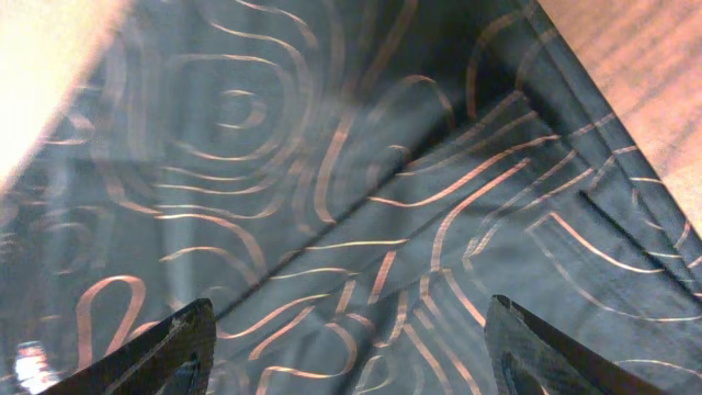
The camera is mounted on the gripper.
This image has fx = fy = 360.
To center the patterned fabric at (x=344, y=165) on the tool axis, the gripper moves 0.2 cm to the left and 0.9 cm up.
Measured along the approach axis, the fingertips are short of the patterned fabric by 10.1 cm.
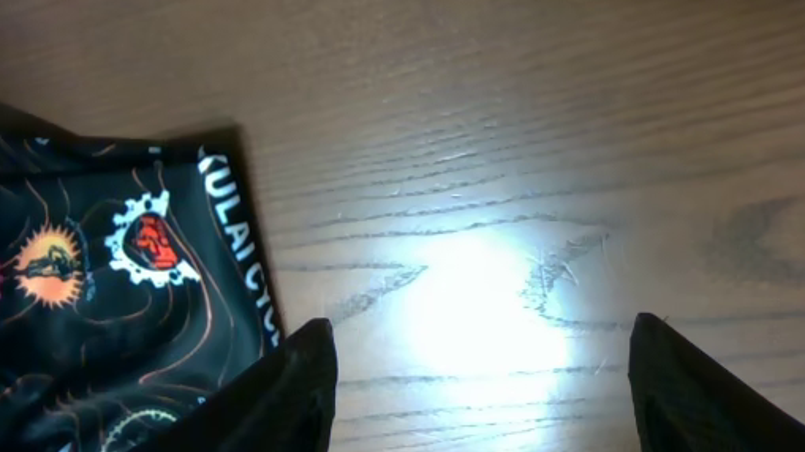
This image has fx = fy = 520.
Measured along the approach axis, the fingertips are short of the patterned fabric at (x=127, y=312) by 12.0 cm.
